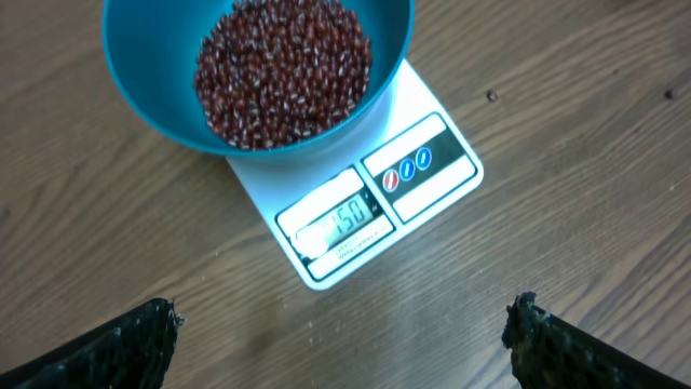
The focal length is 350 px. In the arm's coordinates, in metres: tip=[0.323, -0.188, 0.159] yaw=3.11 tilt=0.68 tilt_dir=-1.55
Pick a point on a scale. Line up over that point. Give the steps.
Scale: at (341, 200)
Spot straight below the gripper: (353, 293)
Error right in the picture ≈ -0.009 m
Error up in the picture ≈ 0.065 m
Picture right, in the arm's axes = (cos(yaw), sin(yaw)) = (cos(3.11), sin(3.11)) = (-1.000, 0.032)
Picture up, in the arm's axes = (-sin(yaw), cos(yaw)) = (-0.032, -1.000)
Move = error right × picture right + error up × picture up = -0.009 × (-1.000, 0.032) + 0.065 × (-0.032, -1.000) = (0.007, -0.065) m
Target = tip + move = (0.323, -0.188) + (0.007, -0.065) = (0.330, -0.253) m
Length of the move = √(0.007² + (-0.065)²) = 0.065 m
Lined up before moving (within 0.02 m)? 0.065 ≥ 0.02, so no
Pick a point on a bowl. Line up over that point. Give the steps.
Bowl: at (154, 28)
Spot straight below the gripper: (353, 293)
Error right in the picture ≈ -0.122 m
Error up in the picture ≈ 0.159 m
Picture right, in the arm's axes = (cos(yaw), sin(yaw)) = (cos(3.11), sin(3.11)) = (-1.000, 0.032)
Picture up, in the arm's axes = (-sin(yaw), cos(yaw)) = (-0.032, -1.000)
Move = error right × picture right + error up × picture up = -0.122 × (-1.000, 0.032) + 0.159 × (-0.032, -1.000) = (0.117, -0.163) m
Target = tip + move = (0.323, -0.188) + (0.117, -0.163) = (0.440, -0.351) m
Length of the move = √(0.117² + (-0.163)²) = 0.201 m
Lined up before moving (within 0.02 m)? 0.201 ≥ 0.02, so no
